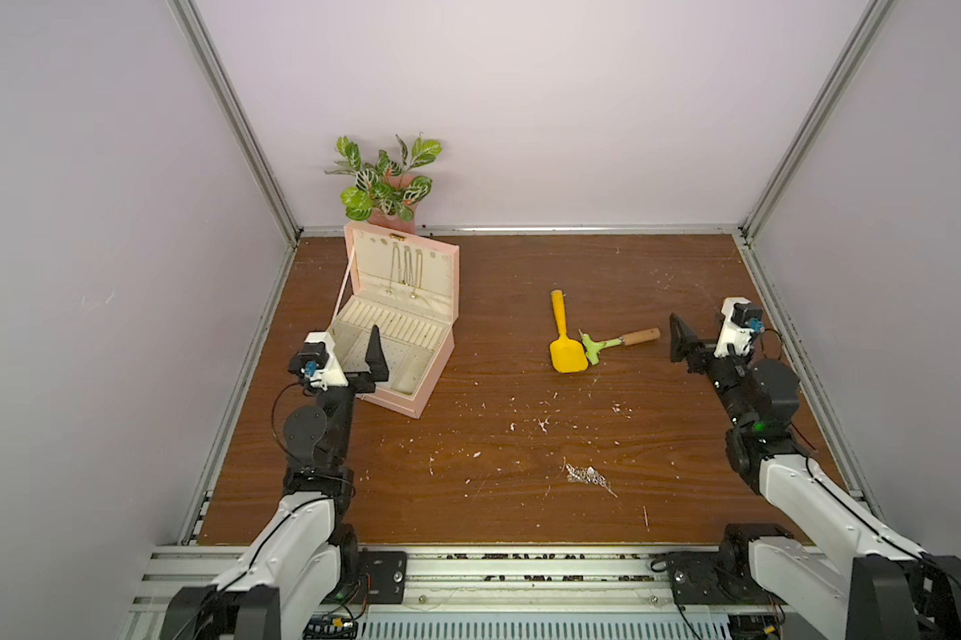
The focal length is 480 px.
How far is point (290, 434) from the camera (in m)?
0.613
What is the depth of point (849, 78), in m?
0.918
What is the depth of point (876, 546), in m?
0.451
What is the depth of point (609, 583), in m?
0.759
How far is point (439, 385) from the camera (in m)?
0.973
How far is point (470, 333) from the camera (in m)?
1.048
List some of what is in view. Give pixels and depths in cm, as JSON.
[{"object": "silver pearl jewelry chain", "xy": [589, 474], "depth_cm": 85.2}, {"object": "green rake wooden handle", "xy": [593, 348], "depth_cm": 101.5}, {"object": "potted plant pink vase", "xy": [384, 192], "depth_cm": 90.6}, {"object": "yellow toy shovel", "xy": [567, 354], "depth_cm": 99.8}]
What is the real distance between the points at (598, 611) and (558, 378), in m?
0.388
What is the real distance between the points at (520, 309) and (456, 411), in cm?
27.6
